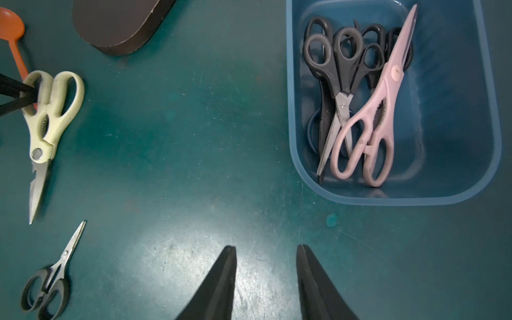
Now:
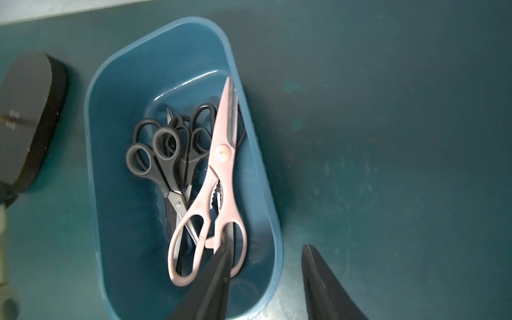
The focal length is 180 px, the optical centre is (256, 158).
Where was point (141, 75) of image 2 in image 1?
out of view
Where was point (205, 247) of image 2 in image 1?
[363, 151]
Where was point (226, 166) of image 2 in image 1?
[395, 85]
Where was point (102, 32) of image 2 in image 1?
out of view
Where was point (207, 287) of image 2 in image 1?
on the gripper
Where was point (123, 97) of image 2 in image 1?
out of view
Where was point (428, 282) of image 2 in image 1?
out of view
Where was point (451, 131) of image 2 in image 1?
out of view
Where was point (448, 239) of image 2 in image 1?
out of view
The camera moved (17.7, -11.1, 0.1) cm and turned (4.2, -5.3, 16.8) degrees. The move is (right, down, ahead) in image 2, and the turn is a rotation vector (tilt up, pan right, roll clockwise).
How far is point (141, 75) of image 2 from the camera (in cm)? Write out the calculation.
Match in image 1: out of view, so can't triangulate
Depth ≈ 21.2 cm
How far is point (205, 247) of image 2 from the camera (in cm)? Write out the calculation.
Match in image 1: (363, 151)
Lens distortion: small, but non-square pixels can throw off triangulation
Depth ≈ 18.2 cm
